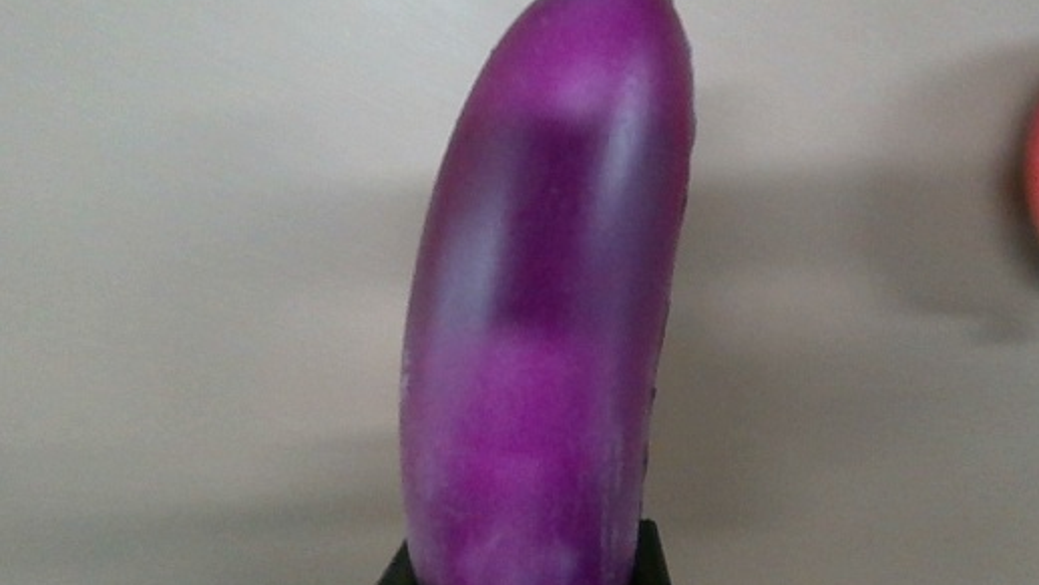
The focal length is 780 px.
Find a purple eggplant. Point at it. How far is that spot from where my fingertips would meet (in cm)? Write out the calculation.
Where the fingertips would meet: pixel (534, 560), depth: about 16.4 cm
Purple eggplant: pixel (557, 208), depth: about 9.8 cm
Forward = object depth - fingertip depth = 9.8 - 16.4 = -6.6 cm
Right of the fingertips: about 0.7 cm
Down from the fingertips: about -7.0 cm
Total distance = sqrt(forward^2 + right^2 + down^2) = sqrt((-6.6)^2 + 0.7^2 + (-7.0)^2) = 9.6 cm
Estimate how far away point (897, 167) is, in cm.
22.4
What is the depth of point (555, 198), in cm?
9.8
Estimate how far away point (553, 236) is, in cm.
9.9
